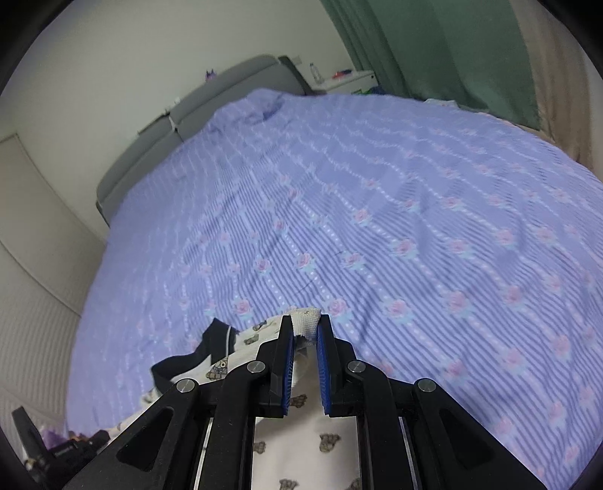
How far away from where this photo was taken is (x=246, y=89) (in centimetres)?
125.2

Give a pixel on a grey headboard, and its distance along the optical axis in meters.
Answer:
(211,98), 1.249 meters

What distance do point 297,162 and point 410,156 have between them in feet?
0.780

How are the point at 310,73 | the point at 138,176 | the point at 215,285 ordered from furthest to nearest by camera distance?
the point at 310,73, the point at 138,176, the point at 215,285

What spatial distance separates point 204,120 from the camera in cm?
127.8

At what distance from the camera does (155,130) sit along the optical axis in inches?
49.39

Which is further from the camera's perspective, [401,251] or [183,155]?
[183,155]

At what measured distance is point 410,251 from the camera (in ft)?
0.807

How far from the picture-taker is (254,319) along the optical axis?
0.935 feet

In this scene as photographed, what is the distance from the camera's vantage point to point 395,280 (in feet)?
0.777

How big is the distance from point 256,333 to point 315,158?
1.193 ft

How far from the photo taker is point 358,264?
0.268 m

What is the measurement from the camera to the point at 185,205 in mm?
648

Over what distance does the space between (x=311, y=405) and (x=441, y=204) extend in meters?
0.280

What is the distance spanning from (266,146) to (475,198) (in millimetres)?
580

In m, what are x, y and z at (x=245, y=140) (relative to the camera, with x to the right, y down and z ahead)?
(-0.223, -0.457, 0.789)

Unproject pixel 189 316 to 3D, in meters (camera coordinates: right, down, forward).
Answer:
(-0.183, 0.091, 0.332)

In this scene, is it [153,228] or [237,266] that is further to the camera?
[153,228]

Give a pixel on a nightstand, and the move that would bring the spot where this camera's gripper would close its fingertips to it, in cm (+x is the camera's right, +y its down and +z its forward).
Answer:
[347, 81], offset (34.6, -145.9, 130.4)
